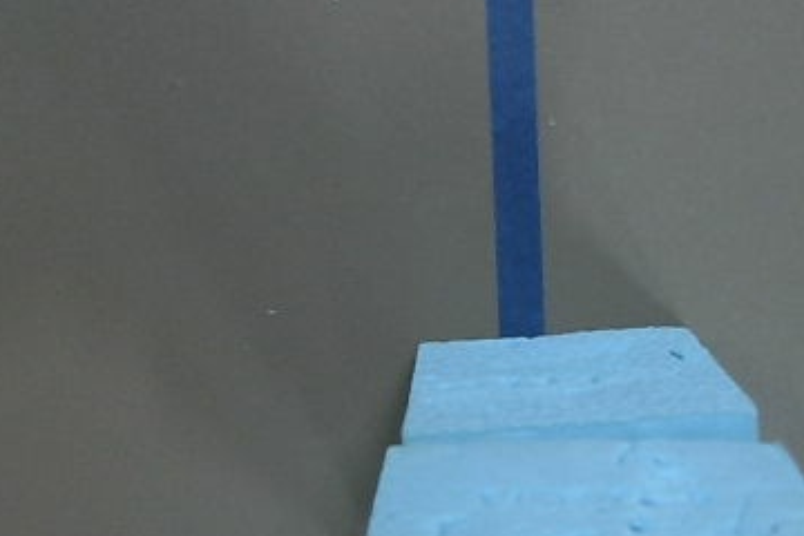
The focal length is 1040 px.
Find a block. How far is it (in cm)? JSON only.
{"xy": [601, 383], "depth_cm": 18.9}
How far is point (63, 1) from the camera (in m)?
0.210
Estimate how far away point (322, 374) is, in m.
0.220
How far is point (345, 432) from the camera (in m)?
0.222
